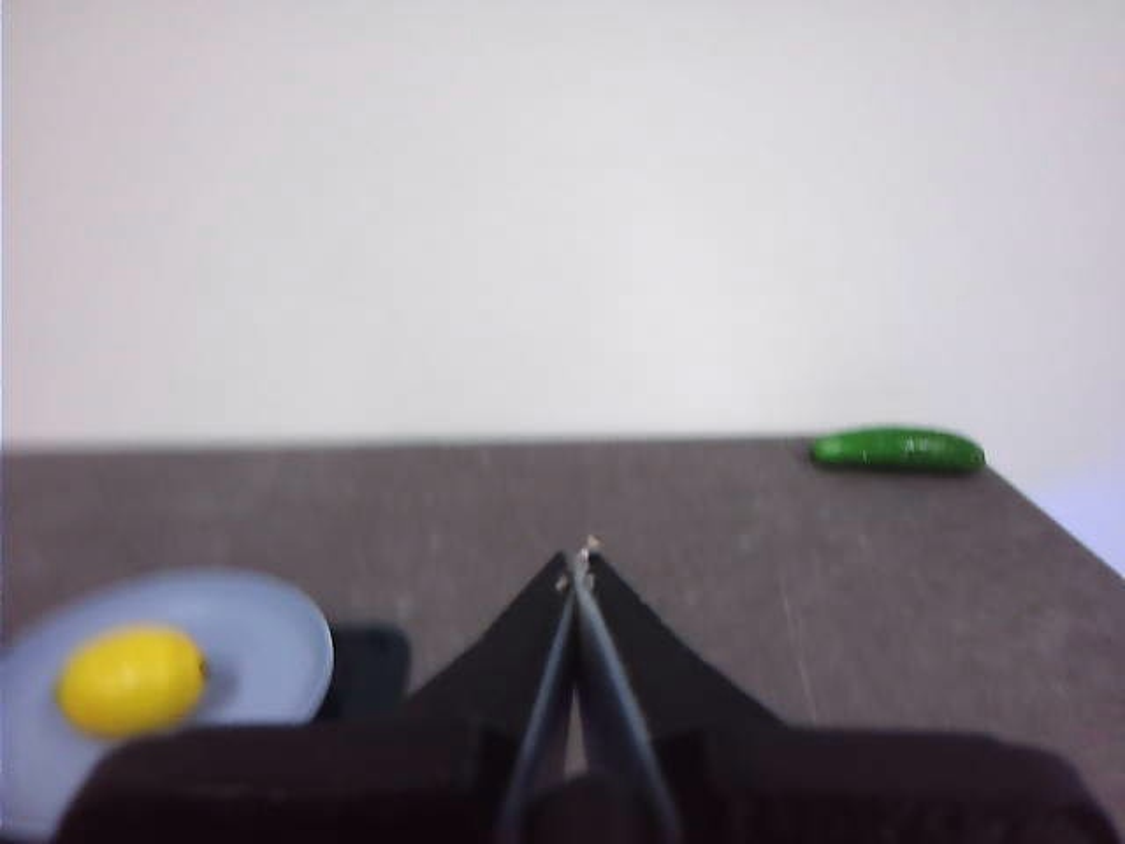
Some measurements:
The real width of the small green cucumber at pixel [897, 451] is roughly 4.6 cm.
The estimate for the length of the small green cucumber at pixel [897, 451] is 16.4 cm.
The estimated depth of the small green cucumber at pixel [897, 451] from the camera is 78.4 cm.
